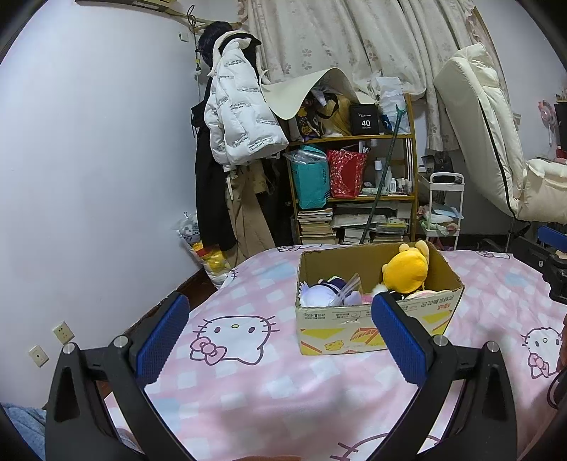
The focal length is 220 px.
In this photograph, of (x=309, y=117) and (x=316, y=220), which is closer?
(x=309, y=117)

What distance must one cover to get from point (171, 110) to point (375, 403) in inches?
58.66

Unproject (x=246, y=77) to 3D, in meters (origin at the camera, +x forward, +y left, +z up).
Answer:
(0.858, 0.162, 0.738)

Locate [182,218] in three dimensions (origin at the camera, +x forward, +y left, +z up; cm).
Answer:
(118.8, 57.1, 7.5)

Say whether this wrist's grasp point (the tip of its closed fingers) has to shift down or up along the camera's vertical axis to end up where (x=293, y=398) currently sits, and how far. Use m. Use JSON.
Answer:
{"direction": "down", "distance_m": 0.193}

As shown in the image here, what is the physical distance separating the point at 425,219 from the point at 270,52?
4.433 feet

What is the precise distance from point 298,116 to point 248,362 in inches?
41.89

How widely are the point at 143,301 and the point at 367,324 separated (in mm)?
1130

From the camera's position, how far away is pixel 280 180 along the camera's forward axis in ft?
4.369

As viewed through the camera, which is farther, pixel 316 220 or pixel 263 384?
pixel 316 220

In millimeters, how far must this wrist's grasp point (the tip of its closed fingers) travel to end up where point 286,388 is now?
221

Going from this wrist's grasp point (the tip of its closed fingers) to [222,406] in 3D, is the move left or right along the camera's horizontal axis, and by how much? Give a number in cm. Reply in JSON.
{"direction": "left", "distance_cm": 8.1}

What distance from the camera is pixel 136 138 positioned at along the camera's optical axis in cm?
88.3

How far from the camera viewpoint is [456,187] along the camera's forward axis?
751 millimetres

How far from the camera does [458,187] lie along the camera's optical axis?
0.745 m

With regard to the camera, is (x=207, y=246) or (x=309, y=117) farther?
(x=207, y=246)

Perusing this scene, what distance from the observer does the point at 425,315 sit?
0.783ft

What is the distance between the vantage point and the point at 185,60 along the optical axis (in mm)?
1054

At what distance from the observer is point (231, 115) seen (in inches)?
31.76

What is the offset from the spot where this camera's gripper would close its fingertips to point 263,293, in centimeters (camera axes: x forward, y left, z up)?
(34.6, 3.7, -10.4)

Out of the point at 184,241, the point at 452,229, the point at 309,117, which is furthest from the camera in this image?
the point at 184,241

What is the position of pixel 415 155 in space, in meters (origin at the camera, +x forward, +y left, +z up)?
(0.894, -0.676, 0.377)

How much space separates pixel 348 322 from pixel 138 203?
1.083 meters

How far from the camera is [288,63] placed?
1.096m

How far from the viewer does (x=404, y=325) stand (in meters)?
0.073

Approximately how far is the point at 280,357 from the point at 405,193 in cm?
106.8

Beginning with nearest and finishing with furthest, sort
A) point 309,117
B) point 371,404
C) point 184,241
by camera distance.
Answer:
point 371,404 → point 309,117 → point 184,241
